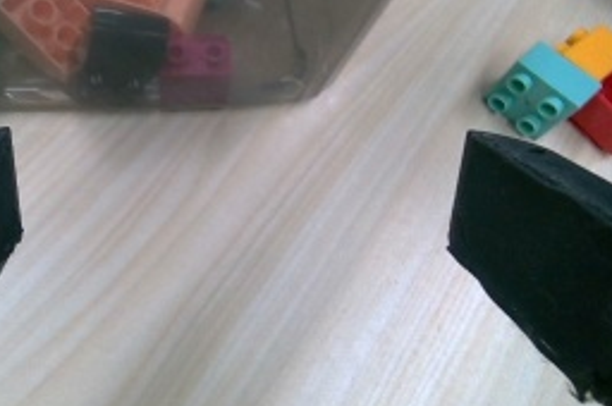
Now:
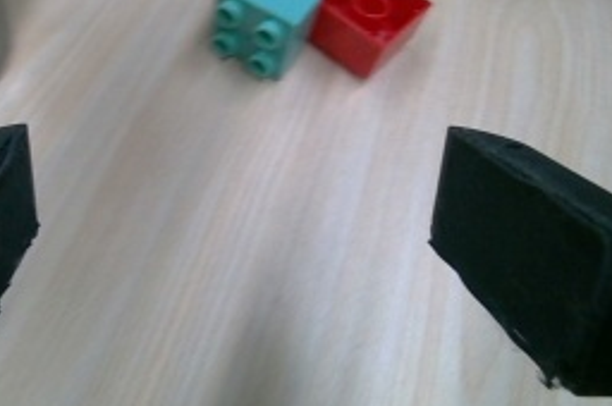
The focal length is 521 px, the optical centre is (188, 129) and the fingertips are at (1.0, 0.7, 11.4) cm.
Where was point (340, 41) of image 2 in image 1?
[595, 121]
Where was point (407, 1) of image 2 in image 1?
out of view
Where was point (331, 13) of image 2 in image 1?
[600, 99]
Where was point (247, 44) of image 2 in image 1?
[521, 107]
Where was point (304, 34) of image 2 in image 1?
[570, 110]
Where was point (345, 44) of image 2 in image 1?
[599, 124]
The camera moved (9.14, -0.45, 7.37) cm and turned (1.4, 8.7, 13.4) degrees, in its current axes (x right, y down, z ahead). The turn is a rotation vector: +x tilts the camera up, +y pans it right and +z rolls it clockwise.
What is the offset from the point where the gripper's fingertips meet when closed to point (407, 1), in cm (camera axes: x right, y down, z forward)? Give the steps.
In image 1: out of view, so can't triangulate
Estimated depth ≈ 19.2 cm
Right of the camera = (x - centre x) * depth / focal length = (407 - 188) * 19.2 / 521 = 8.1 cm
Down from the camera = (y - centre y) * depth / focal length = (1 - 129) * 19.2 / 521 = -4.7 cm
Offset = (right, down, depth) - fingertips = (8.1, -4.7, 19.2) - (1.0, 0.7, 11.4) = (7.1, -5.4, 7.8) cm
Between the fingers? no
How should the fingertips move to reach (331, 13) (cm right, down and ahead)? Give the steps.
In image 1: (600, 99)
Lens distortion: small
Corrected for the turn = (600, 99) rotated by (-1.4, -8.7, -13.4) degrees = (470, 37)
Shift in x = 470 - 331 = 139 px
Pixels from centre = 470 - 188 = 282 px
Depth = (focal length * move right - pixels from centre * move ahead) / shift = (521 * 9.14 - 282 * 7.37) / 139 = (4761.94 - 2078.34) / 139 = 2683.6 / 139 = 19.3 cm
Right of the camera = (x - centre x) * depth / focal length = (331 - 188) * 19.3 / 521 = 5.3 cm
Down from the camera = (y - centre y) * depth / focal length = (13 - 129) * 19.3 / 521 = -4.3 cm
Offset = (right, down, depth) - fingertips = (5.3, -4.3, 19.3) - (1.0, 0.7, 11.4) = (4.3, -5.0, 7.9) cm
Between the fingers? no
